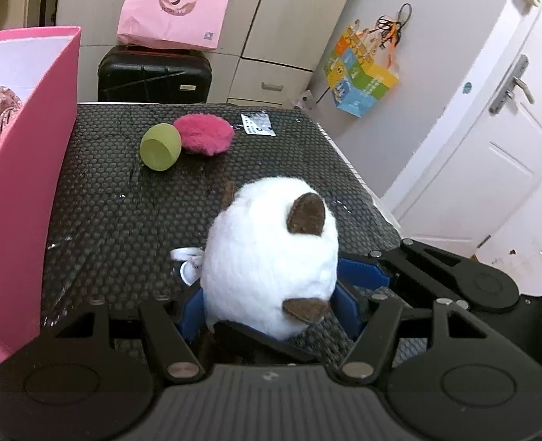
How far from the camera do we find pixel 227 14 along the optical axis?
843 millimetres

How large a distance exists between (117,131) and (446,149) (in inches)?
32.57

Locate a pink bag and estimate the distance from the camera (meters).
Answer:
(175, 8), 0.668 meters

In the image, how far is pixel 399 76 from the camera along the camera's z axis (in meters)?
0.762

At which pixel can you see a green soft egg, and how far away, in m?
(158, 147), 0.253 m

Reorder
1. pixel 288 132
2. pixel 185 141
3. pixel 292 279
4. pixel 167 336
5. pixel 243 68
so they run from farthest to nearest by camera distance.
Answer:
pixel 243 68 > pixel 288 132 > pixel 185 141 > pixel 292 279 > pixel 167 336

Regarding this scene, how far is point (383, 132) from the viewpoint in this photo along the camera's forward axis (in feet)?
2.766

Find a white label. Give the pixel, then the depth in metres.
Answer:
(259, 123), 0.380 metres

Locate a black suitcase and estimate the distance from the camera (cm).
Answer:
[153,75], 72.7 cm

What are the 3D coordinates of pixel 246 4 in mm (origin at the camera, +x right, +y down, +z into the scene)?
(-82, -745, 832)

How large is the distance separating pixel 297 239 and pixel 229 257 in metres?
0.028

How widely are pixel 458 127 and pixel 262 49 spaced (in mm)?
754

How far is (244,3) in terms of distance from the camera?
82.5cm

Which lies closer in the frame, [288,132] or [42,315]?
[42,315]

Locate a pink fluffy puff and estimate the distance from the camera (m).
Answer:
(205, 133), 0.279 m

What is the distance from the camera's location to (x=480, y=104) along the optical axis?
2.058 ft

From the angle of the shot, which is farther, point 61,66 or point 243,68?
point 243,68

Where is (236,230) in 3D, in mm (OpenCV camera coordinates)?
(-14, 4, 120)

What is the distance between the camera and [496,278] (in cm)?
13.1

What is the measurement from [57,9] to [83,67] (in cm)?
25.1

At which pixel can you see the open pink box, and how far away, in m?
[17,190], 0.114 m

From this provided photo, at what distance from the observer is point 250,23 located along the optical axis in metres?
0.897

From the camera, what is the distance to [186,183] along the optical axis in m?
0.273
